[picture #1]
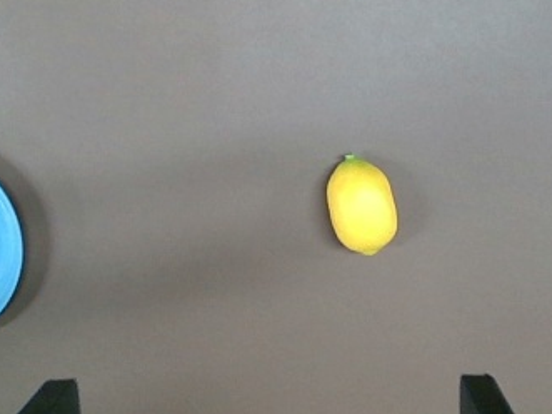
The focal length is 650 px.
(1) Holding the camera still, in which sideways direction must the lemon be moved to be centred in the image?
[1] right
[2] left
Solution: [2] left
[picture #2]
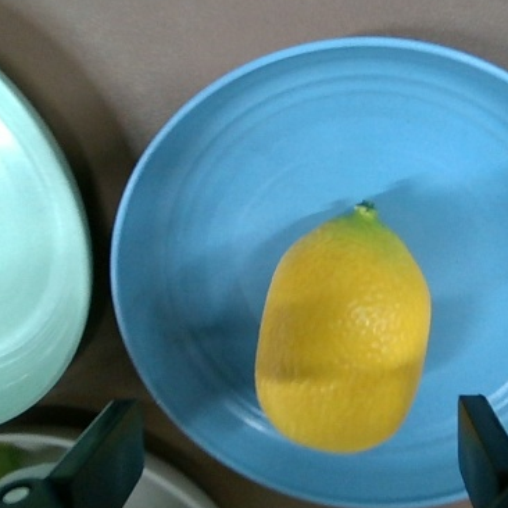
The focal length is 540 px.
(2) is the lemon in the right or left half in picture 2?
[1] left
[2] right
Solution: [2] right
